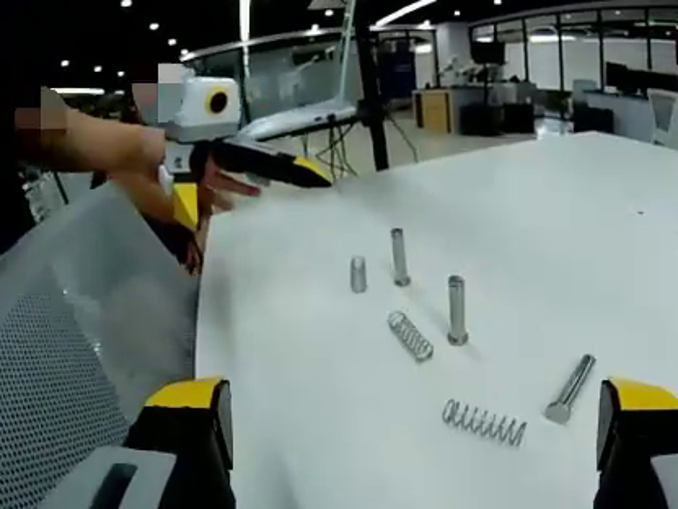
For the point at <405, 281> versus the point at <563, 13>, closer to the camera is the point at <405, 281>.
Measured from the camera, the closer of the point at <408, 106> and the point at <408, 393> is the point at <408, 393>.
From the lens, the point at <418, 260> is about 347 millimetres away.
